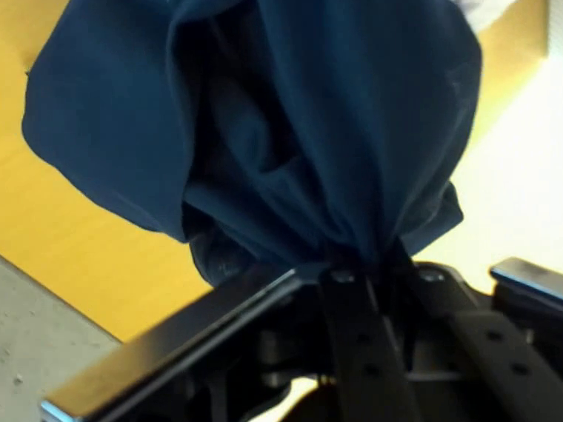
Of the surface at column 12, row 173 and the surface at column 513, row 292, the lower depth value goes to the surface at column 513, row 292.
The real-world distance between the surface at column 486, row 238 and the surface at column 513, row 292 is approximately 50.3 cm.
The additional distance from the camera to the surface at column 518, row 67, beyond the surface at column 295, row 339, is 34.2 cm.
